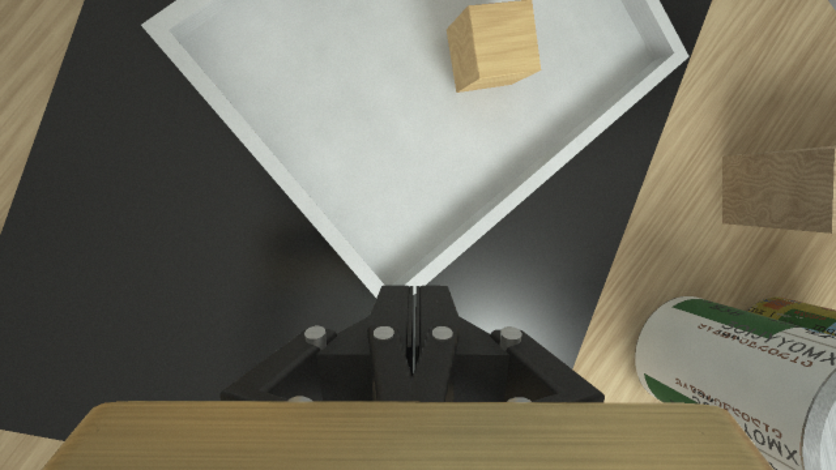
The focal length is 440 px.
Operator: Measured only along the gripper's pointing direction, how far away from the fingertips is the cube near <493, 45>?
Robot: 128 mm.
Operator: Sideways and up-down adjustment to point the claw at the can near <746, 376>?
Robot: 164 mm to the right, then 88 mm down.
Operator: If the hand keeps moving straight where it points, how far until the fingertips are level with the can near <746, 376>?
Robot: 66 mm.
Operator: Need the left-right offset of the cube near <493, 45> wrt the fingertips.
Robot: 36 mm to the right.
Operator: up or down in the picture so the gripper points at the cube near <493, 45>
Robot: Up.
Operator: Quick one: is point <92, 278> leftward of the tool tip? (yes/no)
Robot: Yes.
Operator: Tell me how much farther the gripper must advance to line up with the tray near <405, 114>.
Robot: 140 mm.
